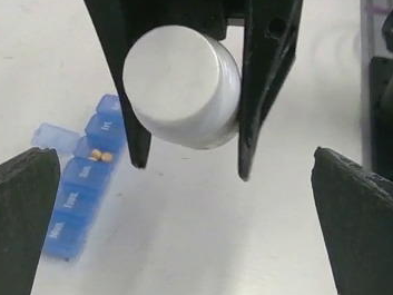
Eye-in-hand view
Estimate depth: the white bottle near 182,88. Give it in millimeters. About 167 mm
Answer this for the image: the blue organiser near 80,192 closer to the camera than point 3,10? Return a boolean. True
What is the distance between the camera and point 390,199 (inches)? About 3.9 in
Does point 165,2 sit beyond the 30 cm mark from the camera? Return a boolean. False
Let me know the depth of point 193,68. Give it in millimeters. About 167 mm
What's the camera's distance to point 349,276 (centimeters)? About 11.9 cm
